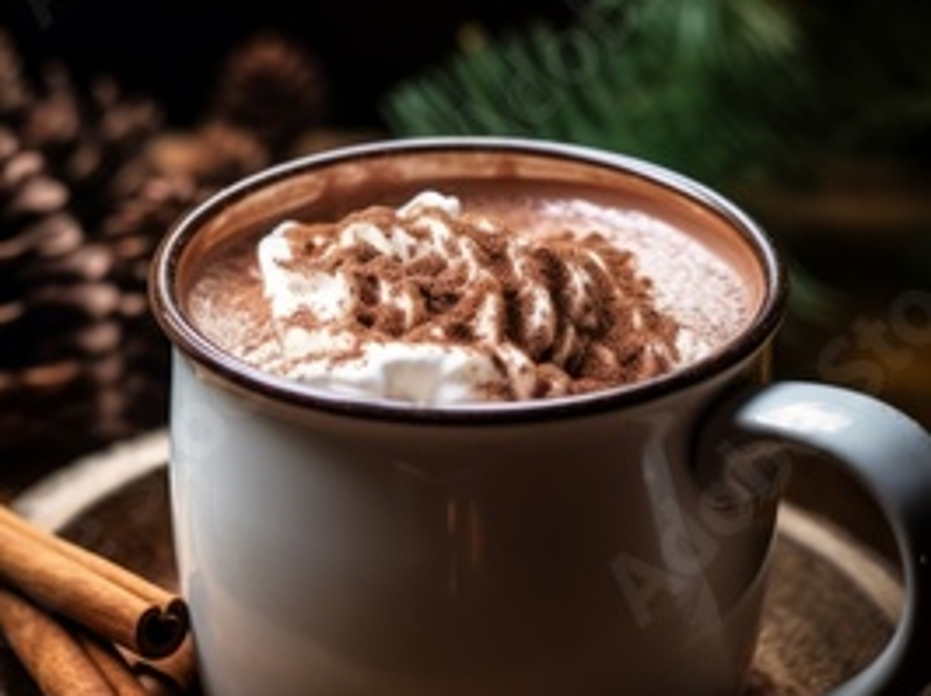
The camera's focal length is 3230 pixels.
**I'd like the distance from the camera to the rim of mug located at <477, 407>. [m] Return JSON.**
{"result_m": 0.421}

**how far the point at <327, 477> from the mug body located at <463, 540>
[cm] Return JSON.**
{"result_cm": 2.0}

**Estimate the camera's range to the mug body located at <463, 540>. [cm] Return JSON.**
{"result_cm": 42.6}

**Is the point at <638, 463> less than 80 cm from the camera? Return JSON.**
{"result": true}

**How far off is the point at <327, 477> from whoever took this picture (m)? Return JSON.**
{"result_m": 0.430}

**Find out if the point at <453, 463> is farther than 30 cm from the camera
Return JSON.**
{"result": true}

